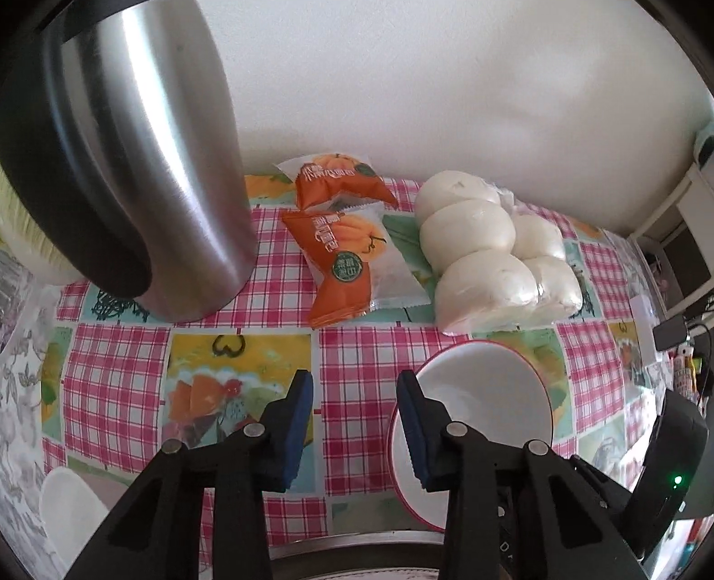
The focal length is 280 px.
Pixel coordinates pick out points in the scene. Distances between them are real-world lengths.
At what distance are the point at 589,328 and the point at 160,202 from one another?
0.410 meters

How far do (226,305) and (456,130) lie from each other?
0.306 metres

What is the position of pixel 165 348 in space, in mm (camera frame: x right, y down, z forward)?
(-149, 44, 176)

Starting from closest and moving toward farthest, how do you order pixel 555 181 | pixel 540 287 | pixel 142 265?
1. pixel 142 265
2. pixel 540 287
3. pixel 555 181

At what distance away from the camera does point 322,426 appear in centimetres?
17.1

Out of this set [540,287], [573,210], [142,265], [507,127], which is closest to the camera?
[142,265]

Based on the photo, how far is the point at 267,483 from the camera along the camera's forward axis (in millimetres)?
59

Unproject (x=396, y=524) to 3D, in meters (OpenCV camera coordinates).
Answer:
(0.029, 0.164, 0.143)

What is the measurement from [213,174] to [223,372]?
0.434ft

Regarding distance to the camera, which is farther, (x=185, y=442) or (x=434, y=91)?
(x=434, y=91)

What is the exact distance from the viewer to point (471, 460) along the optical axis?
63 millimetres

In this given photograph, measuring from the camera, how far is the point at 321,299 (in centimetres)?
18.3

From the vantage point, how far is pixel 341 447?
166mm

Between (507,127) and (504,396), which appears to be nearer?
(504,396)

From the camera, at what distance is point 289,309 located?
0.208 metres

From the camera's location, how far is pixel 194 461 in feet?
0.192

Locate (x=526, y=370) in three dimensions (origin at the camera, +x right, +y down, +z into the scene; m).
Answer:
(0.106, 0.048, 0.146)

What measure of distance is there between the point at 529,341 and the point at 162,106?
0.310 metres

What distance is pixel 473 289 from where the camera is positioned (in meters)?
0.169

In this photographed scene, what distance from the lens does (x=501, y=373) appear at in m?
0.153

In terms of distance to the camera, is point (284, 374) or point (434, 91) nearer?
point (284, 374)

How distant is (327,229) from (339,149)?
15.3cm

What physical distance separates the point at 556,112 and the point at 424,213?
255 millimetres
